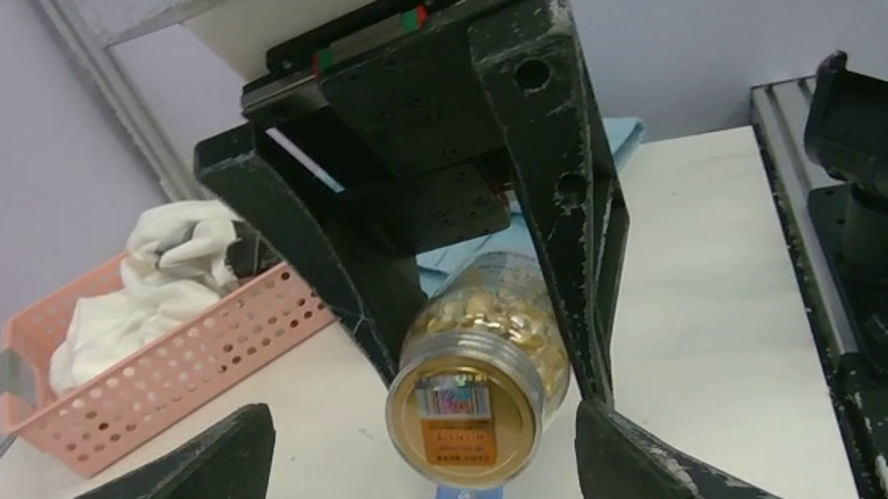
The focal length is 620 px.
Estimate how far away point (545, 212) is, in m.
0.158
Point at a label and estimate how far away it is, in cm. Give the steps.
Position in the image: (455, 410)
Edges: (421, 426), (491, 416)
Apparent size = √((491 - 421)² + (426 - 416)²) = 71 px
Real size ≈ 1.8 cm
Distance from the camera = focal length · real size / apparent size = 620 · 1.8 / 71 = 15.7 cm
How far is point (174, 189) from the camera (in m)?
0.869
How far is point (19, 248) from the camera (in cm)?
67.7
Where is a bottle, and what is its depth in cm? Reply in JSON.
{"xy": [479, 383], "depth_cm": 15.0}
